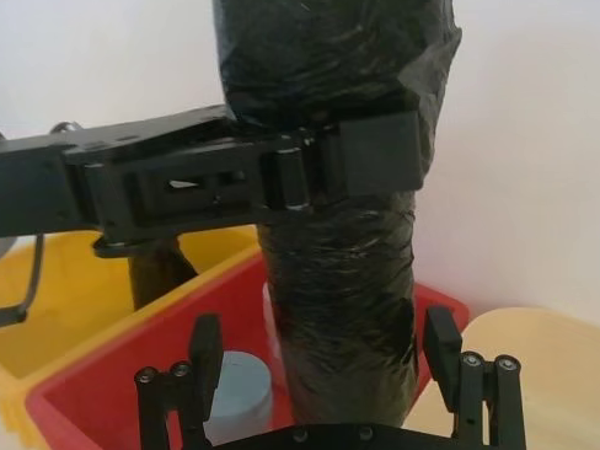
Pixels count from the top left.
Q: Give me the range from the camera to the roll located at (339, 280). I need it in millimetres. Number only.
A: 129
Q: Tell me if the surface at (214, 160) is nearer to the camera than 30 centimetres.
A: Yes
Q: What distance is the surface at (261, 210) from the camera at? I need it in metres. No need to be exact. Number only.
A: 0.13
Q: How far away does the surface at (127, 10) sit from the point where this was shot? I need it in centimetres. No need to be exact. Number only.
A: 48
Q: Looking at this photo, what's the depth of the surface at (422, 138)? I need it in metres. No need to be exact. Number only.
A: 0.12
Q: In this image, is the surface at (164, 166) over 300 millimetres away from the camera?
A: No
